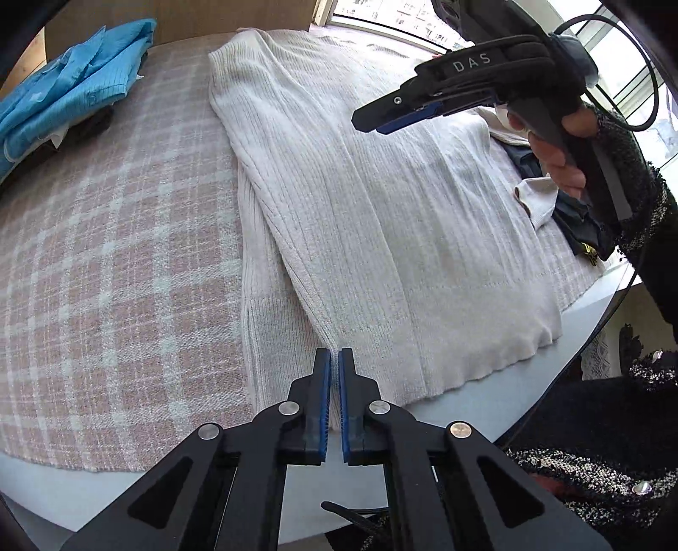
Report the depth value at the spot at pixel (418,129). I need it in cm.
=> Approximately 22.3 cm
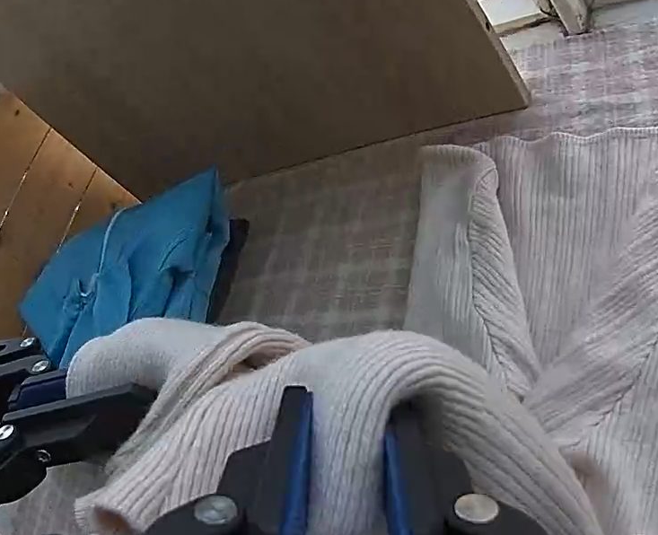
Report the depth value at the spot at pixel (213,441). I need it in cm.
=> Approximately 11.8 cm
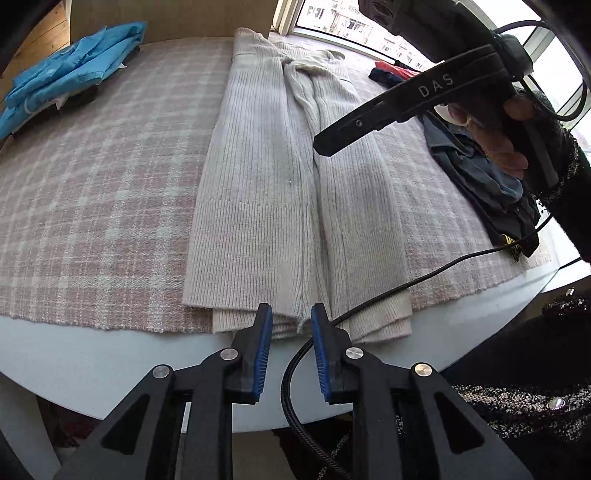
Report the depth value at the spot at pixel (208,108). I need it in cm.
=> Approximately 21.2 cm
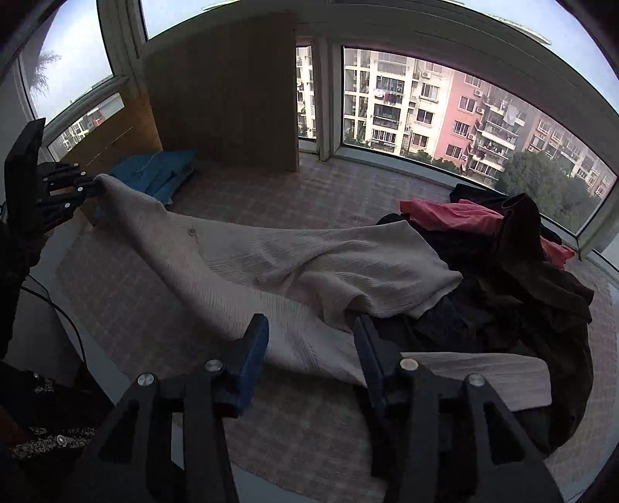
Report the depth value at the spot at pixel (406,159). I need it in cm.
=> Approximately 54.2 cm
